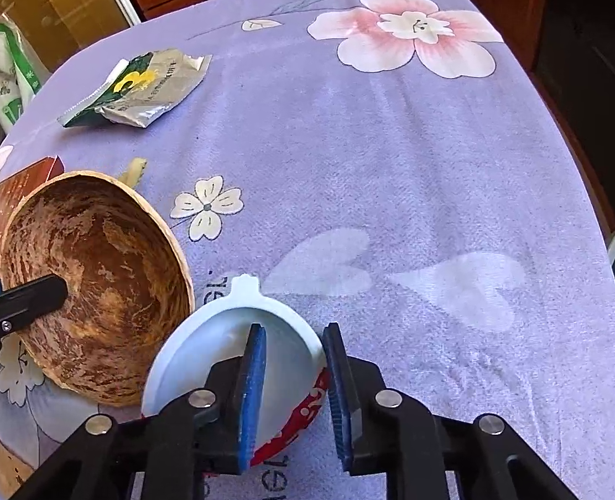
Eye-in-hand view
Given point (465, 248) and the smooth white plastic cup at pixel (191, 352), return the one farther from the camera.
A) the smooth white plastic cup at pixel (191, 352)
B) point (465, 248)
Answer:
B
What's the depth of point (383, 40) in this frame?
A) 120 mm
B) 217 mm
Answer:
B
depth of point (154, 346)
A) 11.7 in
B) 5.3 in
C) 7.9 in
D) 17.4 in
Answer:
B
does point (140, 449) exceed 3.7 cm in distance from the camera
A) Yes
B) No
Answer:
A
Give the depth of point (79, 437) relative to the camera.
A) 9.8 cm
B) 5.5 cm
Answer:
B
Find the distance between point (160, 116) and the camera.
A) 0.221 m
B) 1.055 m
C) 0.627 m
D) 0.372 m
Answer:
A
